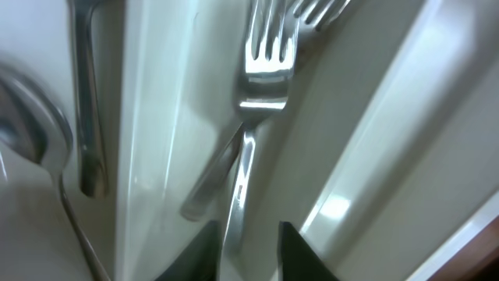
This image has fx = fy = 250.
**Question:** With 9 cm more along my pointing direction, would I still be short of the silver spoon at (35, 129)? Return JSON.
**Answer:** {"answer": false}

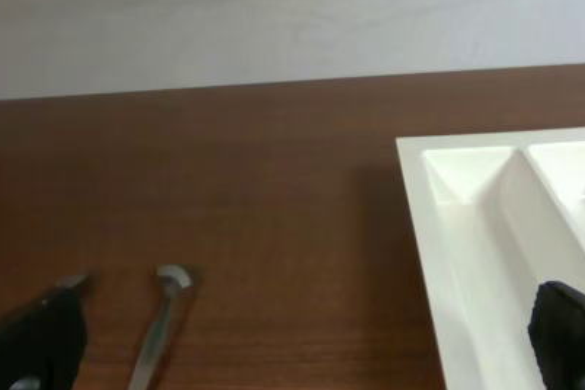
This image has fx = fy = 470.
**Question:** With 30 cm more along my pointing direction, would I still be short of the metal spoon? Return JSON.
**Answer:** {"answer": false}

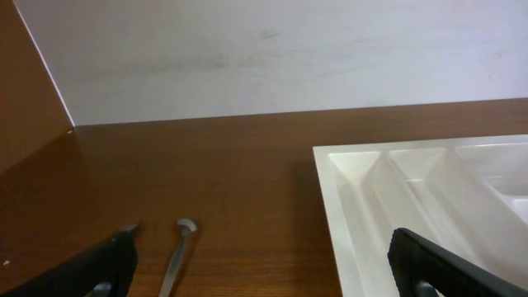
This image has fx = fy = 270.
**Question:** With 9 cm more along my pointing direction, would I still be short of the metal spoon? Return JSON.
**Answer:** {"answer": true}

